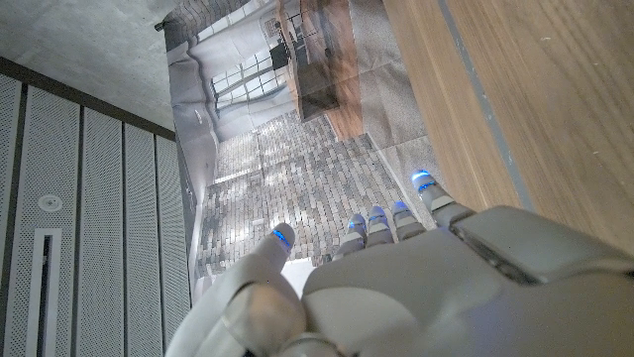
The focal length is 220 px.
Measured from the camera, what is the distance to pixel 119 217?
126.4cm

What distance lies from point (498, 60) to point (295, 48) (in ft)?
2.091

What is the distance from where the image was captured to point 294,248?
0.641 metres

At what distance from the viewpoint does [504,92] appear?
21.7 cm

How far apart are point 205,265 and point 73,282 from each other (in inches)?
32.61

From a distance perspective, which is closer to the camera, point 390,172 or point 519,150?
point 519,150

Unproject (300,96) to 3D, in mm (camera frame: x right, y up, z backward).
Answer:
(-54, 264, -681)

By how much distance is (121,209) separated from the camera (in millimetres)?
1283

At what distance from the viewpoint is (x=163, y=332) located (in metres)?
1.332

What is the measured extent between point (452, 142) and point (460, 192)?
0.305ft

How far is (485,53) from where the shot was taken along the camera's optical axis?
22.9 cm

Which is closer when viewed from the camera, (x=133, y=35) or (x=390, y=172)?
(x=390, y=172)

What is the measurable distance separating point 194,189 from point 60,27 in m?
0.918

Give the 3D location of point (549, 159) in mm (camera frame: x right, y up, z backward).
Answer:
(193, 23, -183)

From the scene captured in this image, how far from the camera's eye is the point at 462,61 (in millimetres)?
280

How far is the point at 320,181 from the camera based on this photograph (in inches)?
24.88

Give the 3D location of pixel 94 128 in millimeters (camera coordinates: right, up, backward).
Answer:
(-1276, 321, -1254)

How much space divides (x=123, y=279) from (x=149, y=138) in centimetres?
87.0

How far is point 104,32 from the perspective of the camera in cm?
98.6

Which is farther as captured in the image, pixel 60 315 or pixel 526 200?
pixel 60 315

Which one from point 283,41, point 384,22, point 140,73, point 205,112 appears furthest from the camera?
point 140,73

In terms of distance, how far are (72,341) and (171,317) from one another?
46.6 cm

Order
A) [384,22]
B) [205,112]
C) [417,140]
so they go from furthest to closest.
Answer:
1. [205,112]
2. [384,22]
3. [417,140]
